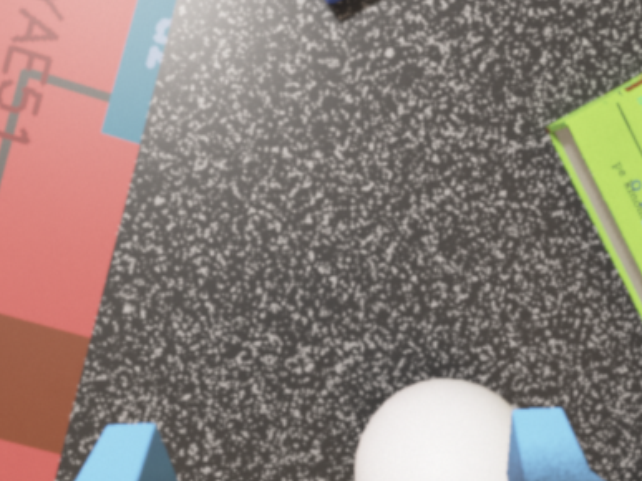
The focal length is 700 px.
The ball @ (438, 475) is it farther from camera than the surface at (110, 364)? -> No.
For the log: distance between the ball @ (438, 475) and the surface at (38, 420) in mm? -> 136
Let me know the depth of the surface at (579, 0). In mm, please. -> 228
